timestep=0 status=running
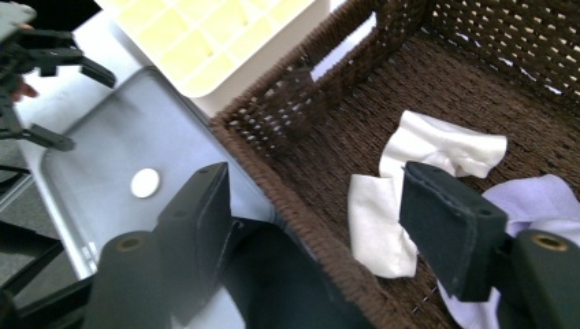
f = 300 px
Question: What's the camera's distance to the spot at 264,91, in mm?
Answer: 223 millimetres.

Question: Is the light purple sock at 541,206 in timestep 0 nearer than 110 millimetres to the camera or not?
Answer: Nope.

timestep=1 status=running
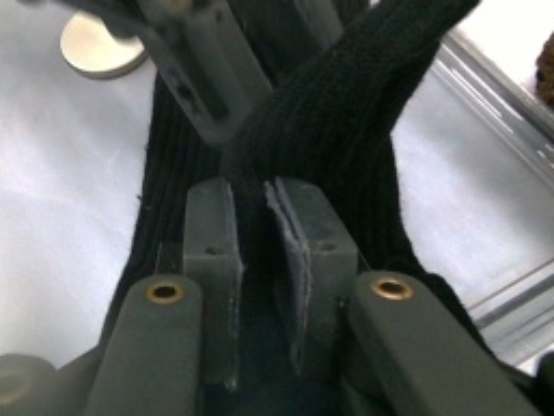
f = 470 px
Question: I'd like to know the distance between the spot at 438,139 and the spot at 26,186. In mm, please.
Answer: 130 millimetres.

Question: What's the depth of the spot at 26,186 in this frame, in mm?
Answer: 143 millimetres.

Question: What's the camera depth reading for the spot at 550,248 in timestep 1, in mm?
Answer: 134 millimetres.

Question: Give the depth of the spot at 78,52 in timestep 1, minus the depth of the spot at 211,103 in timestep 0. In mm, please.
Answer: -140 millimetres.

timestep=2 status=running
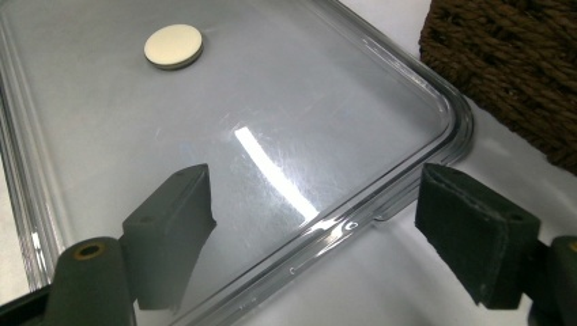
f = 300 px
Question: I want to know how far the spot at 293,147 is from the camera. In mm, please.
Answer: 142 millimetres.

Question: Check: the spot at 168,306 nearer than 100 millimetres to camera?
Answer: Yep.

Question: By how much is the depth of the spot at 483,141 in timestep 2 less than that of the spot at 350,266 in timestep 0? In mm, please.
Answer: 58 millimetres.

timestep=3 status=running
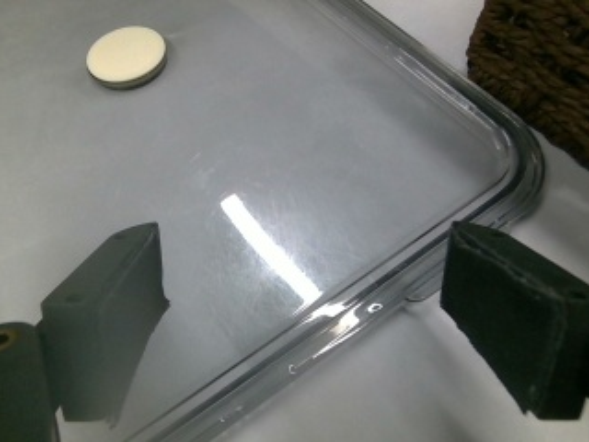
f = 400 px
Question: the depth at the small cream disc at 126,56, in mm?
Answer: 170 millimetres.

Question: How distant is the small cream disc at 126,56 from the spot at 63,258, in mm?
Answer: 94 millimetres.

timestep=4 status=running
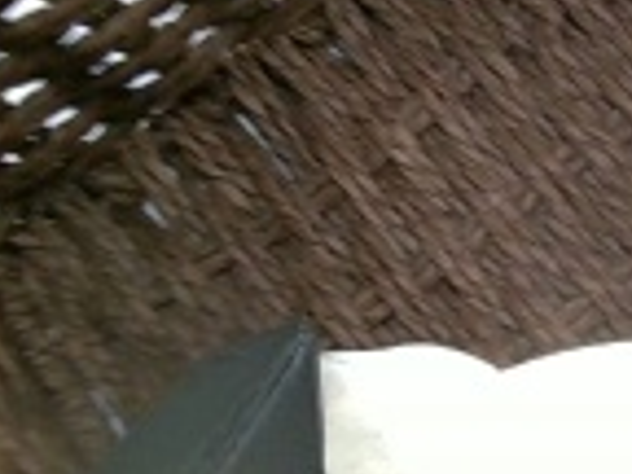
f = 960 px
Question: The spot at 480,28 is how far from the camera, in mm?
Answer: 197 millimetres.

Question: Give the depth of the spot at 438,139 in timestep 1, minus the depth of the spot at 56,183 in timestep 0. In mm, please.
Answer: -228 millimetres.

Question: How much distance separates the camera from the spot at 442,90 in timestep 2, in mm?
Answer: 149 millimetres.

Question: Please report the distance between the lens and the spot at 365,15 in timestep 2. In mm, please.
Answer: 186 millimetres.

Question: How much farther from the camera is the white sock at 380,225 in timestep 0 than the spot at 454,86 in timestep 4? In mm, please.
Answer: 58 millimetres.

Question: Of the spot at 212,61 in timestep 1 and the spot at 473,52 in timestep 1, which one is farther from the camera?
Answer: The spot at 473,52 in timestep 1.

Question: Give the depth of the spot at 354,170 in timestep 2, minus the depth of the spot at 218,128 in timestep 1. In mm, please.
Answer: 21 millimetres.

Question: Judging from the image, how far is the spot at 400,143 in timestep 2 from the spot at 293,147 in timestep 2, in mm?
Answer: 50 millimetres.

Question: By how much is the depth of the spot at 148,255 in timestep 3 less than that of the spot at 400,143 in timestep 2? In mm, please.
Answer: 54 millimetres.

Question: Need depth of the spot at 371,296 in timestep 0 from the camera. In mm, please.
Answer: 164 millimetres.

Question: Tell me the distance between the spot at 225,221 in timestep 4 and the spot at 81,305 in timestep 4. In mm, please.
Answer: 32 millimetres.

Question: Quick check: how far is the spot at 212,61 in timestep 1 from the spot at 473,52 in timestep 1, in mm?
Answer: 99 millimetres.

